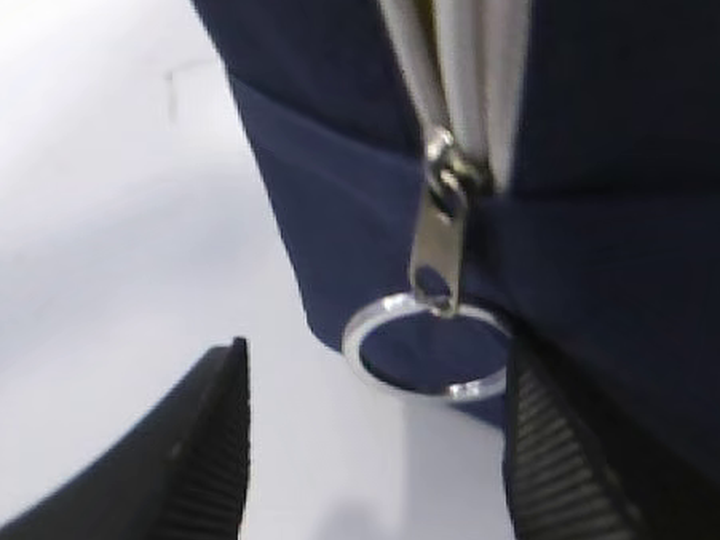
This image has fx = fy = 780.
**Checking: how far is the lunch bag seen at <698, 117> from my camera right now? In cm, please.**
7.6 cm

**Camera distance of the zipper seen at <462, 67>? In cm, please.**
7.8 cm

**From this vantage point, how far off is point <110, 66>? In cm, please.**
32.7 cm

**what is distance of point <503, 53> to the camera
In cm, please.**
7.4 cm

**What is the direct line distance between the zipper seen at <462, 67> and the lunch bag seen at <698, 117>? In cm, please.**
2.4 cm

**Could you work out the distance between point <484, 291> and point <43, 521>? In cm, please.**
6.5 cm

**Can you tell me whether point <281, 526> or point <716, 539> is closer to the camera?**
Point <716, 539>

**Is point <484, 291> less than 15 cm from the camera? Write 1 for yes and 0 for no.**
1

